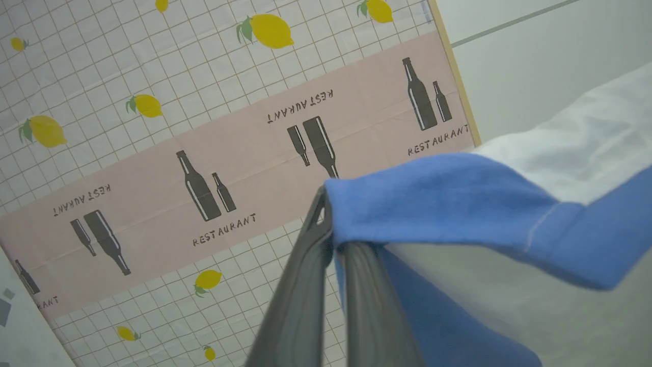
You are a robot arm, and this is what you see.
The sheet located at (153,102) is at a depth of fifty-eight centimetres.
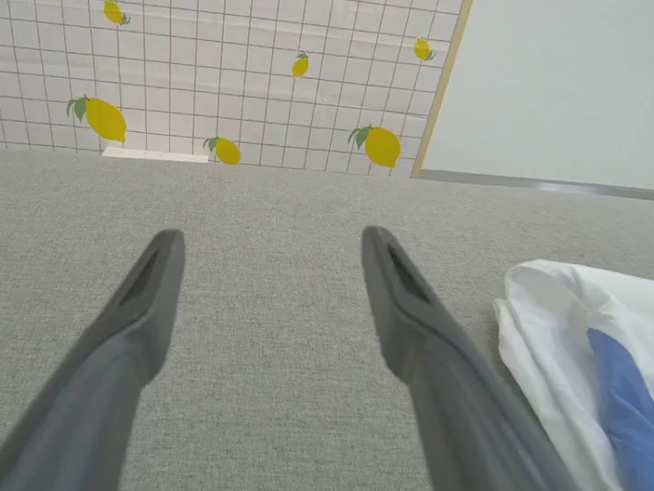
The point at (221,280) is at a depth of twenty-nine centimetres.
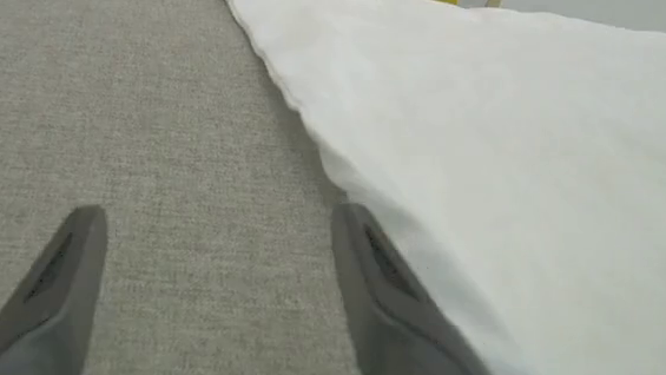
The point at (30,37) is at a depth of twenty-one centimetres.
